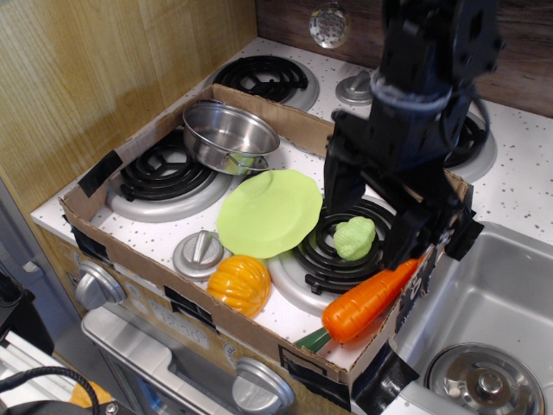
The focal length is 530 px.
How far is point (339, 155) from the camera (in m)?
0.318
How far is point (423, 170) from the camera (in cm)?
28.3
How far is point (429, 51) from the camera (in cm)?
23.2
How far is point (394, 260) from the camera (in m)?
0.299
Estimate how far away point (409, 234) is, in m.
0.278
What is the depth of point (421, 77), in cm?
24.1
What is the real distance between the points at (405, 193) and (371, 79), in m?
0.071
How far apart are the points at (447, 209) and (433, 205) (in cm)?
0.7
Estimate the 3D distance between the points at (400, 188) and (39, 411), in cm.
22.8
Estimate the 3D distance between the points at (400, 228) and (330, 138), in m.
0.080
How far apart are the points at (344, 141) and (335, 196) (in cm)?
3.8
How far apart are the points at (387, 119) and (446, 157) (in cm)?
4.8
